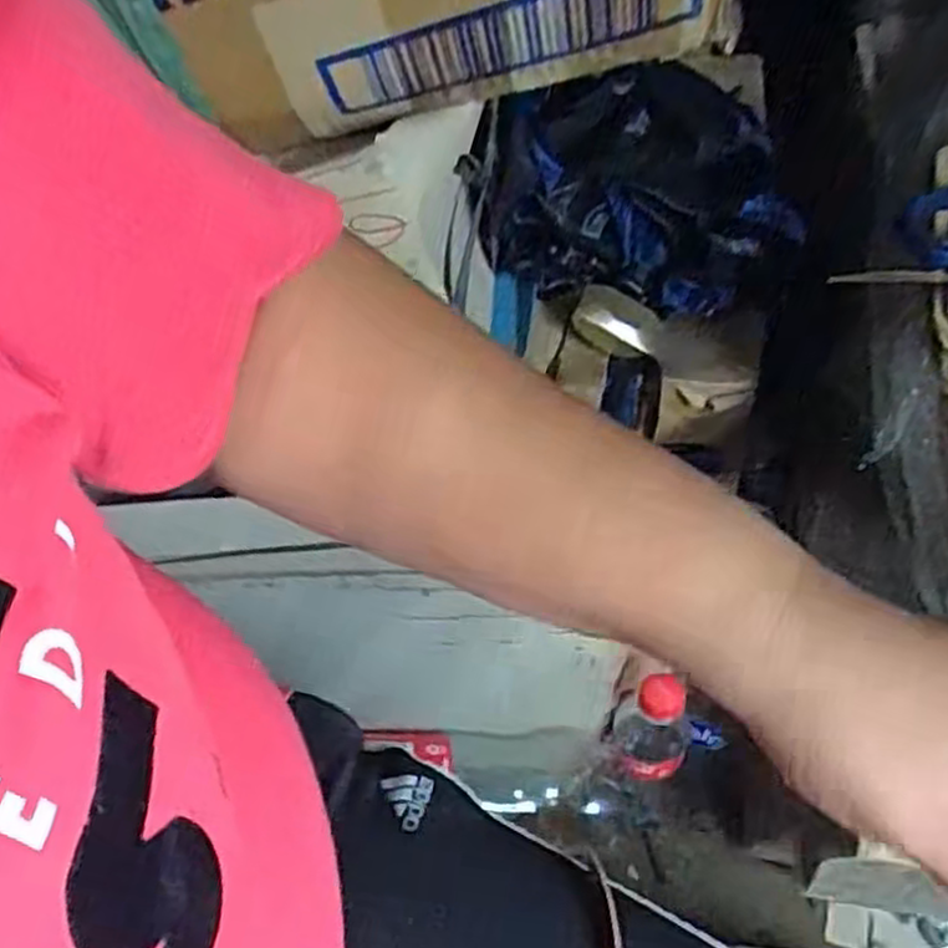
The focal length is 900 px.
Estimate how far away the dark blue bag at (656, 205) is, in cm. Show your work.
Edges: (477, 222), (801, 222)
Actual size ~ 17.3 cm
Size in the image = 801 - 477 = 324 px
Distance from the camera = focal length * actual size / size in the image = 900 * 17.3 / 324 = 48.1 cm
